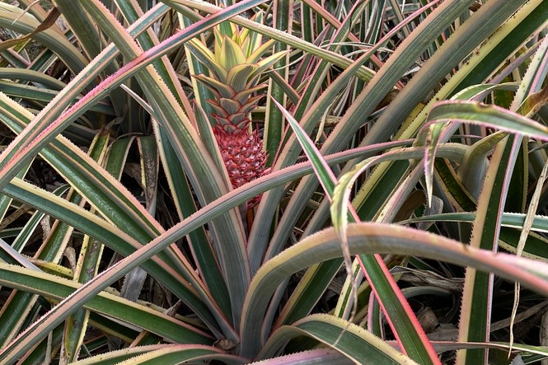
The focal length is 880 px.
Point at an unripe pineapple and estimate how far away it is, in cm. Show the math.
Location: (236, 100)
Opposite edges: (231, 25), (249, 208)
Size in the image = √((249 - 231)² + (208 - 25)²) = 184 px
Physical size ≈ 16.5 cm
Distance = focal length · physical size / size in the image = 880 · 16.5 / 184 = 78.9 cm
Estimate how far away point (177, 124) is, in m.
0.780
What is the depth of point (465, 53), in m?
0.724
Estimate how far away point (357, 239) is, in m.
0.535
